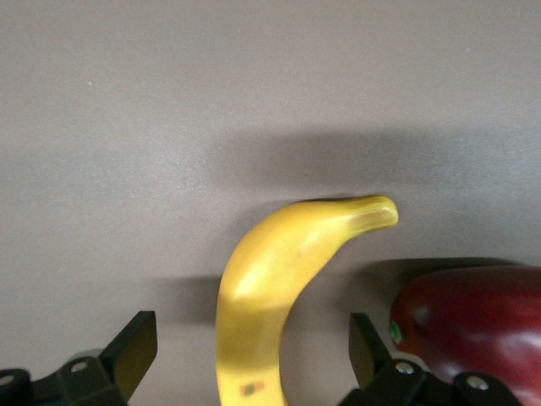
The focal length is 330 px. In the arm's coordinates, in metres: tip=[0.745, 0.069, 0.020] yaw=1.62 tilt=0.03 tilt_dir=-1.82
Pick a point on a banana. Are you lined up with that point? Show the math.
Banana: at (271, 288)
Going straight down, the gripper lands at: (252, 330)
Gap right in the picture ≈ 0.011 m
Gap up in the picture ≈ 0.025 m
Picture right, in the arm's axes = (cos(yaw), sin(yaw)) = (cos(1.62), sin(1.62)) = (-0.049, 0.999)
Picture up, in the arm's axes = (-sin(yaw), cos(yaw)) = (-0.999, -0.049)
Move = gap right · picture right + gap up · picture up = 0.011 · (-0.049, 0.999) + 0.025 · (-0.999, -0.049) = (-0.026, 0.010) m
Goal = tip + move = (0.745, 0.069) + (-0.026, 0.010) = (0.719, 0.079) m
Length of the move = √((-0.026)² + 0.010²) = 0.028 m
Lined up (within 0.02 m)? 0.028 ≥ 0.02, so no
